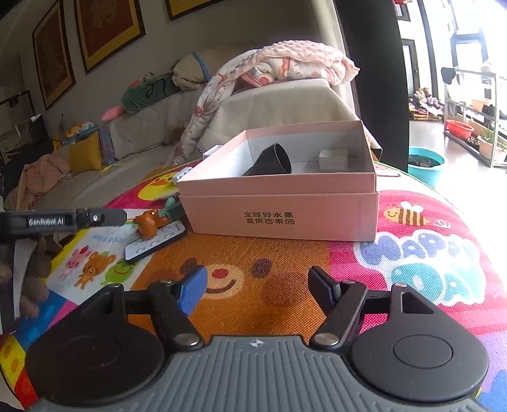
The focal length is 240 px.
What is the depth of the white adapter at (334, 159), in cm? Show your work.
Physical span ≈ 4.4 cm
Edges: (318, 159), (348, 159)
Span in the image = 348 − 318 = 30 px
Distance = focal length × physical span / span in the image = 240 × 4.4 / 30 = 35.2 cm
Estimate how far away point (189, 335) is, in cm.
5.7
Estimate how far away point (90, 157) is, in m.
1.309
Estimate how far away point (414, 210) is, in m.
0.218
